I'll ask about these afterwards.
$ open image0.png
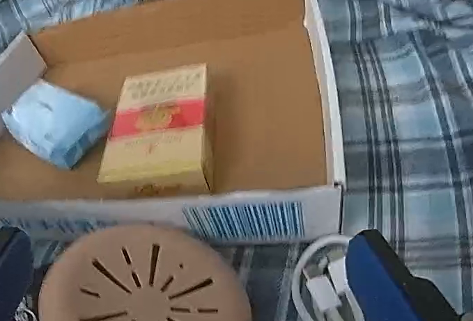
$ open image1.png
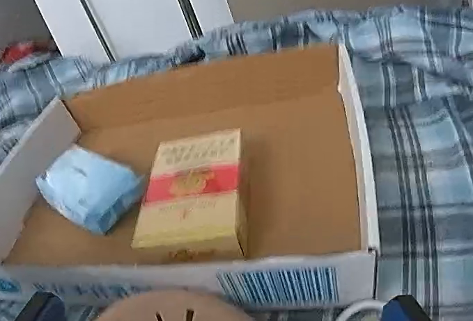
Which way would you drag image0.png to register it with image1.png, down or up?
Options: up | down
down

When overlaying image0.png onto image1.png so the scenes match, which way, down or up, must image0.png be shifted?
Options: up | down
down

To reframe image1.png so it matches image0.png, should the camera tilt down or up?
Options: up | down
down

